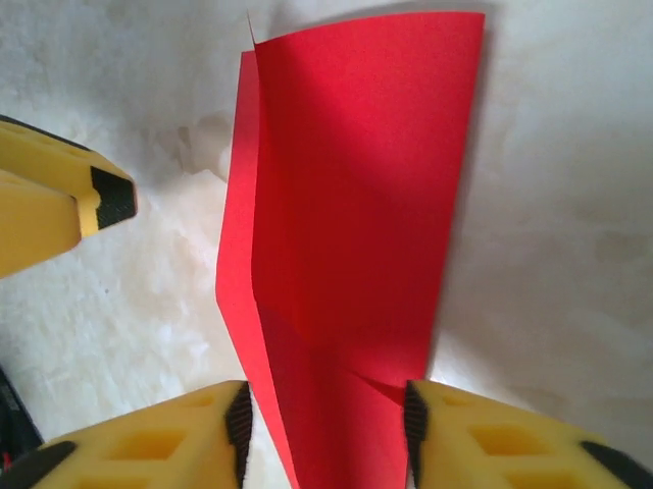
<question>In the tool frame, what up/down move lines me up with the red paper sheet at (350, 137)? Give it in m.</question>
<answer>The gripper should go 0.051 metres up.</answer>
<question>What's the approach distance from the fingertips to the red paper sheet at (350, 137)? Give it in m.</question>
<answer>About 0.053 metres, forward only.</answer>
